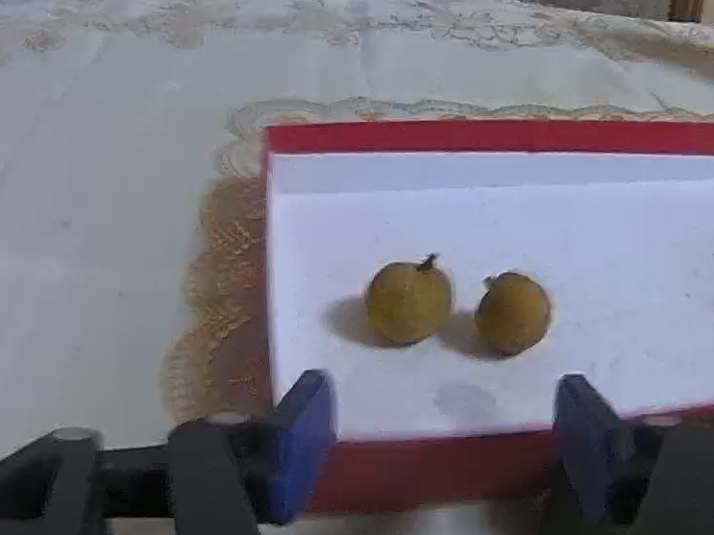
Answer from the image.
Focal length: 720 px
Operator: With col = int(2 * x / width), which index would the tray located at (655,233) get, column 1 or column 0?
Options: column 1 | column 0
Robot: column 1
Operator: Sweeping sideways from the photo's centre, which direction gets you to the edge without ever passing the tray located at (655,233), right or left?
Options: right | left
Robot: left
